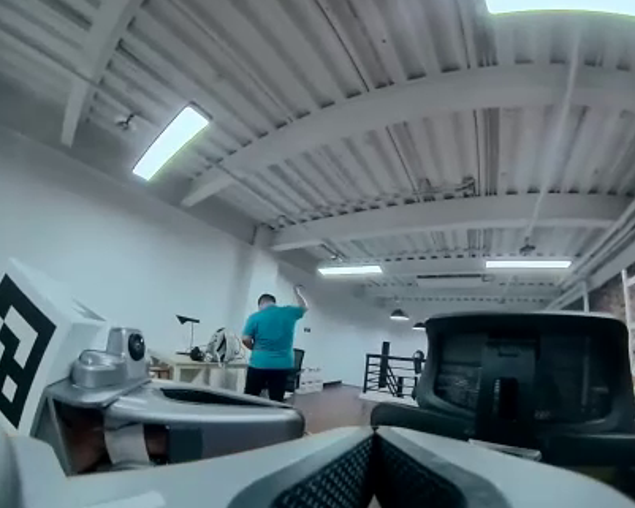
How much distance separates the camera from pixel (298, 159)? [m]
Pixel (298, 159) sits 2.797 m from the camera.
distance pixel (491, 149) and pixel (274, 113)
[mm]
The Euclidean distance from pixel (491, 149) to pixel (274, 113) measures 2080 mm.
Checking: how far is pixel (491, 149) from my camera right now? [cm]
The depth of pixel (491, 149) is 191.9 cm.
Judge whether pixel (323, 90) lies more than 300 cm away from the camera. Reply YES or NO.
NO
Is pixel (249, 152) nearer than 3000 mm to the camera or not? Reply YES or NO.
YES
